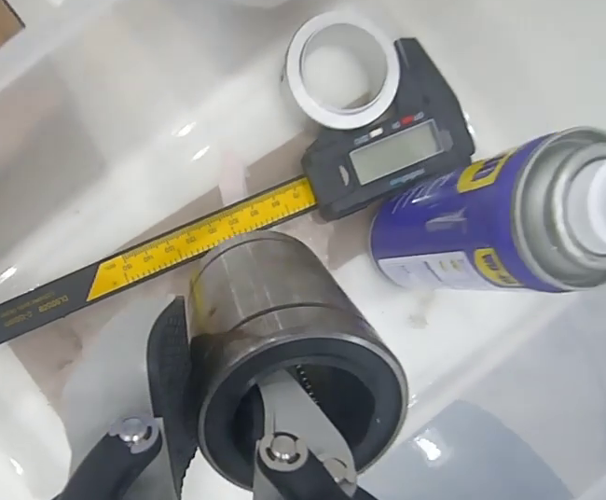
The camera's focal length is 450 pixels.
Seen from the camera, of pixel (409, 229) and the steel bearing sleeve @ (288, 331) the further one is pixel (409, 229).
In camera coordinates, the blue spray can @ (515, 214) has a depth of 13.3cm.
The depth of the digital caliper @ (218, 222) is 19.6cm.
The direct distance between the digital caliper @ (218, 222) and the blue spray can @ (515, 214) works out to 11.1cm.
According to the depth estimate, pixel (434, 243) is 16.9cm from the camera.
